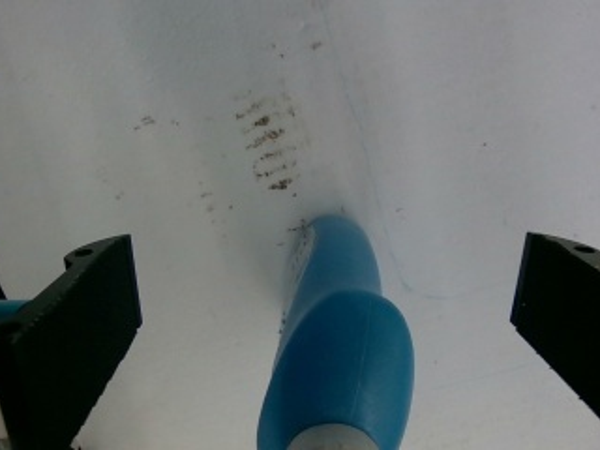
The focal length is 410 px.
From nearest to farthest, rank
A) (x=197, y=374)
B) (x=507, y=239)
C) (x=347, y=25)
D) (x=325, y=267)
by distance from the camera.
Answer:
(x=325, y=267), (x=347, y=25), (x=507, y=239), (x=197, y=374)

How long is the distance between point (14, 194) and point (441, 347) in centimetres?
34.5

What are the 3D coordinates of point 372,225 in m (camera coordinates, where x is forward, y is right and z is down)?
(0.295, 0.051, 0.001)

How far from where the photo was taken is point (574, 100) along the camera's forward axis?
0.27 m

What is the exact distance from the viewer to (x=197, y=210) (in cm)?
29.5

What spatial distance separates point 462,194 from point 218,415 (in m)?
0.26

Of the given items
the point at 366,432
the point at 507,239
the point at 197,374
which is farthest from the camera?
the point at 197,374

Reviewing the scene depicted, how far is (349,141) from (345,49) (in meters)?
0.06

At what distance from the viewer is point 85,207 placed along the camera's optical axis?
297 millimetres

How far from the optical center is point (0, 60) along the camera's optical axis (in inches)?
10.75

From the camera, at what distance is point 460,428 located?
333mm

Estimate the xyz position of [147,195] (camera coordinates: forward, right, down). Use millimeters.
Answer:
(294, -112, -21)

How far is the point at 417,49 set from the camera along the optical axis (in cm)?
26.6

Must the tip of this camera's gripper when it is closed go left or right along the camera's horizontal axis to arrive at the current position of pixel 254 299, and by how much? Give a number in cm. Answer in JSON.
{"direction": "left", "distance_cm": 3.9}

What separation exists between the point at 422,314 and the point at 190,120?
8.68 inches

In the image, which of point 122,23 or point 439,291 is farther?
point 439,291

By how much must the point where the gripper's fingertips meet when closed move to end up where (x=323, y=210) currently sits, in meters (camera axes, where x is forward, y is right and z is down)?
(0.180, 0.013, -0.016)

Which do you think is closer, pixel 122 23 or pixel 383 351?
pixel 383 351

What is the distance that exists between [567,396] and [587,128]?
203 millimetres

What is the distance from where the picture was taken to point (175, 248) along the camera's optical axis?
0.992 feet

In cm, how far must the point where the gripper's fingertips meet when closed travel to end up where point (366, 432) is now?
6.5

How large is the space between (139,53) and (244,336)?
8.64 inches

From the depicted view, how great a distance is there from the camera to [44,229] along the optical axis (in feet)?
0.99

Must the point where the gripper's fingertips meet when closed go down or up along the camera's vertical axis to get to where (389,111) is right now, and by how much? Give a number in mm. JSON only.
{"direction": "up", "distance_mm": 82}

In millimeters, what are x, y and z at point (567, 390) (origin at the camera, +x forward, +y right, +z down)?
(323, 206, 128)

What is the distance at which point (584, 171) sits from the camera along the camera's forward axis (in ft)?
0.93

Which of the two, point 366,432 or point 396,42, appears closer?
point 366,432
